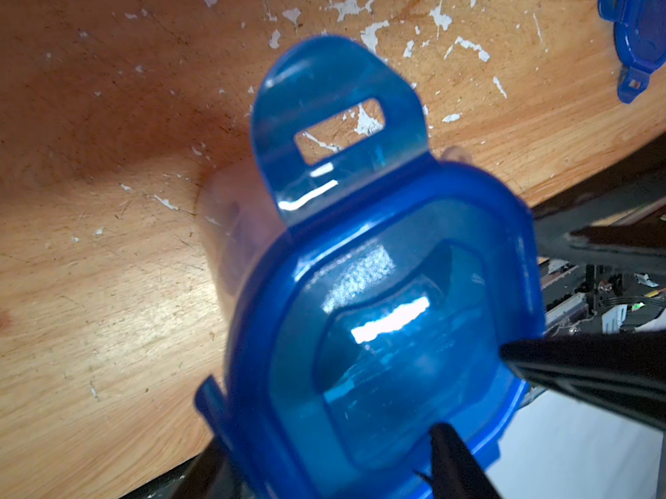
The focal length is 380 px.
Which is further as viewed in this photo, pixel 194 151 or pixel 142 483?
pixel 142 483

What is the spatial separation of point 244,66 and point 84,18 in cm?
6.9

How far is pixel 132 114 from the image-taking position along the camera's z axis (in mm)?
174

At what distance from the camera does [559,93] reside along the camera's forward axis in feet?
0.947

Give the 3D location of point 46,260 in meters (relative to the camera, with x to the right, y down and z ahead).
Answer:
(-0.131, 0.005, 0.176)

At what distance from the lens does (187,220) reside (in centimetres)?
19.7

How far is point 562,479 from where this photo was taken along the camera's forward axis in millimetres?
445

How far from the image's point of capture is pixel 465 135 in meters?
0.260

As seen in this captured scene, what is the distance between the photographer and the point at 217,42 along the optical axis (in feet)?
0.594

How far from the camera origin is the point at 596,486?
19.41 inches

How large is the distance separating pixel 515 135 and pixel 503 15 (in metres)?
0.079

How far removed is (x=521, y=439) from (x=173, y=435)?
1.095 feet

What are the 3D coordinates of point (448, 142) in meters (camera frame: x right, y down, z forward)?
(0.080, -0.069, 0.255)

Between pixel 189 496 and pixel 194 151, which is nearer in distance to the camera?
pixel 189 496

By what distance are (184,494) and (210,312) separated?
146 mm

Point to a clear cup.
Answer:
(221,242)

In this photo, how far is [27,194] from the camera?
166 mm

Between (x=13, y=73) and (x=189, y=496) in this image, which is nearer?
(x=189, y=496)
